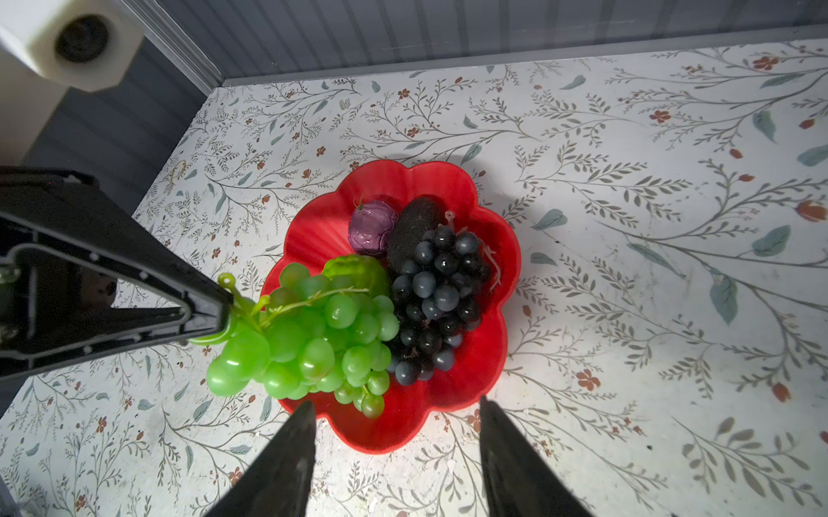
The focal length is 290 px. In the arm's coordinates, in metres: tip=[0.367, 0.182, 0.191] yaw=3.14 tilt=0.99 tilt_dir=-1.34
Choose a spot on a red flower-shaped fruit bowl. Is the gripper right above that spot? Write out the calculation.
Red flower-shaped fruit bowl: pixel (384, 180)
Where the gripper would land: (458, 415)
Offset right in the image ≈ -0.061 m
Offset up in the image ≈ 0.218 m
Image right, in the arm's axes = (cos(yaw), sin(yaw)) = (cos(3.14), sin(3.14)) = (-1.000, 0.002)
Image up, in the arm's axes = (-sin(yaw), cos(yaw)) = (-0.002, -1.000)
Move = offset right × image right + offset up × image up = -0.061 × (-1.000, 0.002) + 0.218 × (-0.002, -1.000) = (0.061, -0.218) m
New position = tip + move = (0.367, 0.182) + (0.061, -0.218) = (0.428, -0.036) m
Length of the move = √(0.061² + (-0.218)²) = 0.226 m
Lined up (within 0.02 m)? 0.226 ≥ 0.02, so no
